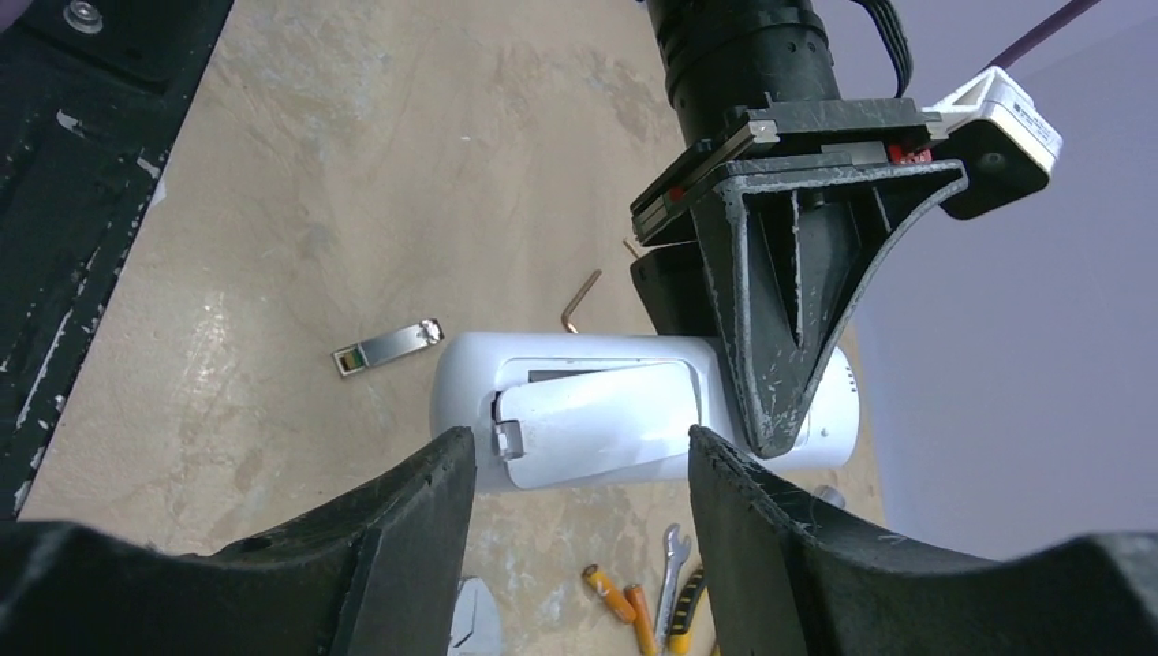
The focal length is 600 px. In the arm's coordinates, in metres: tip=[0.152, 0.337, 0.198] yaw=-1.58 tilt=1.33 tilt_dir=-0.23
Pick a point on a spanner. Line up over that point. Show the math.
Spanner: pixel (678, 550)
Going straight down, the gripper lands at: (554, 449)
Offset right in the image ≈ 0.241 m
Offset up in the image ≈ -0.002 m
Image right, in the arm's axes = (cos(yaw), sin(yaw)) = (cos(-1.58), sin(-1.58)) = (-0.009, -1.000)
Image up, in the arm's axes = (-sin(yaw), cos(yaw)) = (1.000, -0.009)
Move = offset right · image right + offset up · image up = 0.241 · (-0.009, -1.000) + (-0.002) · (1.000, -0.009) = (-0.004, -0.241) m
New position = tip + move = (0.152, 0.337) + (-0.004, -0.241) = (0.148, 0.096) m
Length of the move = √((-0.004)² + (-0.241)²) = 0.241 m
Lined up before moving (within 0.02 m)? 0.241 ≥ 0.02, so no
